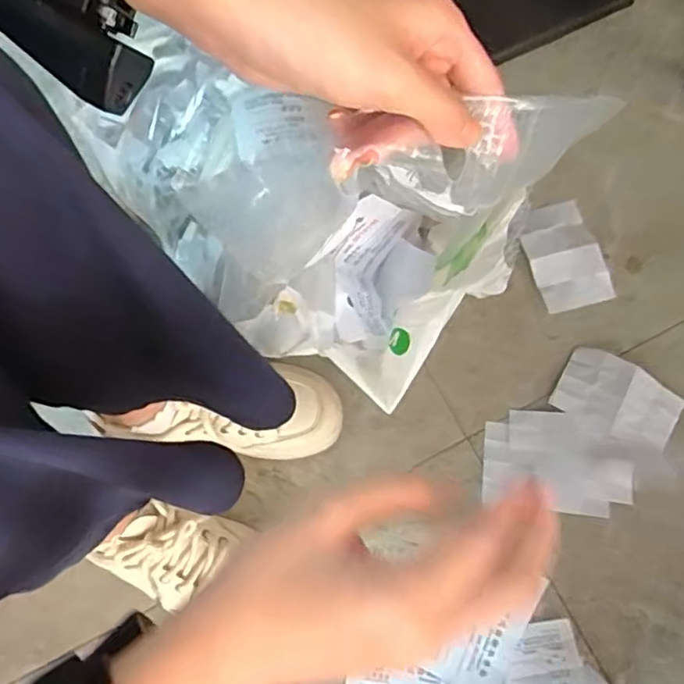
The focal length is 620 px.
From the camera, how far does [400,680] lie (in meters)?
0.572

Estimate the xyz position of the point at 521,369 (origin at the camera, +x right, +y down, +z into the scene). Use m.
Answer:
(0.190, 0.029, 0.660)

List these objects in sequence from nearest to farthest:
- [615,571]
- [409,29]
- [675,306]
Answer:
[409,29] < [615,571] < [675,306]

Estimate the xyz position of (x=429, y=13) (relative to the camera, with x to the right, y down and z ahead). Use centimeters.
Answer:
(3.5, -13.0, 24.5)

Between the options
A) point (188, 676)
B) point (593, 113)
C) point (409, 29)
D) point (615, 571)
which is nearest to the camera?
point (188, 676)

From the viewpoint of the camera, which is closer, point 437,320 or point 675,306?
point 437,320

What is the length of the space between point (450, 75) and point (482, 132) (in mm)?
30

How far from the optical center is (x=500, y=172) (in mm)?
296

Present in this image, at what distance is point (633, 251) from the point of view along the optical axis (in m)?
0.706

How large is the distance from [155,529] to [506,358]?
386 millimetres

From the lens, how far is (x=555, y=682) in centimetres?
55.6

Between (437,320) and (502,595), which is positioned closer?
(502,595)

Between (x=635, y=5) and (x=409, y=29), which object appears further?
(x=635, y=5)

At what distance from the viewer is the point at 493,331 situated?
26.35 inches

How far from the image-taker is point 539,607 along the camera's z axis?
0.587 meters

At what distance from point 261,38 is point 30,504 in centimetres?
19.5

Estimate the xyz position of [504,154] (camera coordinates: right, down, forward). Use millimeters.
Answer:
(76, -88, 291)

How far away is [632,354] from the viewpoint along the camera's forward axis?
674 millimetres

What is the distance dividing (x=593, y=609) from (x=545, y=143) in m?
0.467

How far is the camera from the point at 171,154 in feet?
1.787

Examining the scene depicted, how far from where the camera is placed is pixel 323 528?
0.732 ft

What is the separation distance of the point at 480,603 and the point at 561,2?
84.5cm

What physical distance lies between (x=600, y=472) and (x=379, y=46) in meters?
0.525
